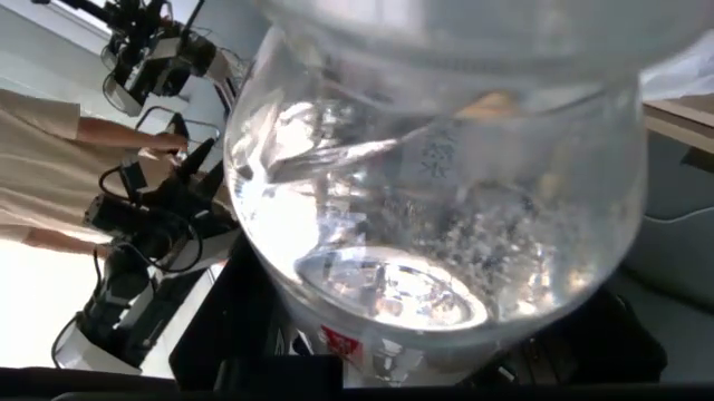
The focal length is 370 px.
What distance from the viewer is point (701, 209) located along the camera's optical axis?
0.916m

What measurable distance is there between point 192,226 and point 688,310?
115.0 centimetres

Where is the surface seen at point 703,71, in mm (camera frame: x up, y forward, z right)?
(147, 427, 413)

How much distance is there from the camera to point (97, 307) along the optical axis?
578mm

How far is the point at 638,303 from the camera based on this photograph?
951mm

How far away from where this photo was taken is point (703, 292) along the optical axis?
87.4cm

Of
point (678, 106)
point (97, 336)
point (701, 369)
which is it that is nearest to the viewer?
point (678, 106)

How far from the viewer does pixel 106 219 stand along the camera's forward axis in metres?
0.539

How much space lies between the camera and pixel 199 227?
59.8cm

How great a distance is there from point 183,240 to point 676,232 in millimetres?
1174

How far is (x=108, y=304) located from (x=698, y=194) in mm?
1346

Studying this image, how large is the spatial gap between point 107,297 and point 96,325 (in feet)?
0.184

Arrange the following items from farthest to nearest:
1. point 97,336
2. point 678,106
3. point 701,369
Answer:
point 701,369 → point 97,336 → point 678,106

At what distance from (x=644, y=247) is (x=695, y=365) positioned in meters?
0.292

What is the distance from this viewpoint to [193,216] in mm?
592

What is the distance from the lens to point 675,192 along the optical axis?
96.1cm

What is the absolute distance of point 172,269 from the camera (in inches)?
23.12

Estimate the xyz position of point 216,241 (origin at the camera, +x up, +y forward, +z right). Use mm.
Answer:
(-76, 614, -234)

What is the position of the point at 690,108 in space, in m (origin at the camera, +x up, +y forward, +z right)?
(0.110, 0.454, 0.423)

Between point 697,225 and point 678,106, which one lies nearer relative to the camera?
point 678,106

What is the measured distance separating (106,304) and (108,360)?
91 mm

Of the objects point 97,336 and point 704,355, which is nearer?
point 97,336
